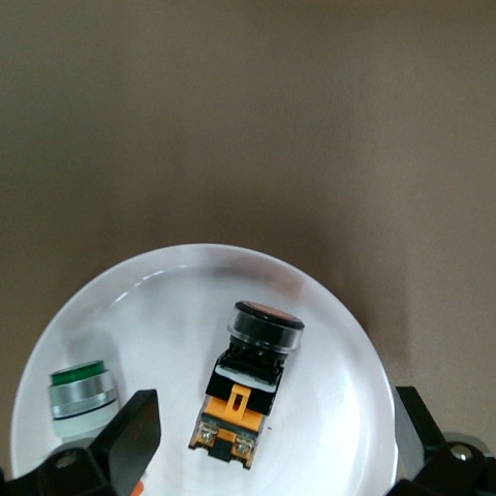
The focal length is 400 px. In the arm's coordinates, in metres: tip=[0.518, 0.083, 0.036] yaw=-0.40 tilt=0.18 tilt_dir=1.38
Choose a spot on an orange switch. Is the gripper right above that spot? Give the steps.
Orange switch: pixel (245, 392)
Spot straight below the gripper: (278, 389)
Gap right in the picture ≈ -0.014 m
Gap up in the picture ≈ -0.001 m
Picture right, in the arm's axes = (cos(yaw), sin(yaw)) = (cos(-0.40), sin(-0.40)) = (0.921, -0.389)
Picture up, in the arm's axes = (-sin(yaw), cos(yaw)) = (0.389, 0.921)
Move = gap right × picture right + gap up × picture up = -0.014 × (0.921, -0.389) + (-0.001) × (0.389, 0.921) = (-0.013, 0.005) m
New position = tip + move = (0.518, 0.083) + (-0.013, 0.005) = (0.505, 0.088) m
Length of the move = √((-0.013)² + 0.005²) = 0.014 m
Lined up (within 0.02 m)? 0.014 < 0.02, so yes
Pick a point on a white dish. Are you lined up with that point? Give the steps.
White dish: pixel (331, 310)
Spot straight below the gripper: (278, 389)
Gap right in the picture ≈ 0.024 m
Gap up in the picture ≈ 0.032 m
Picture right, in the arm's axes = (cos(yaw), sin(yaw)) = (cos(-0.40), sin(-0.40)) = (0.921, -0.389)
Picture up, in the arm's axes = (-sin(yaw), cos(yaw)) = (0.389, 0.921)
Move = gap right × picture right + gap up × picture up = 0.024 × (0.921, -0.389) + 0.032 × (0.389, 0.921) = (0.035, 0.020) m
New position = tip + move = (0.518, 0.083) + (0.035, 0.020) = (0.553, 0.103) m
Length of the move = √(0.035² + 0.020²) = 0.040 m
Lined up (within 0.02 m)? 0.040 ≥ 0.02, so no
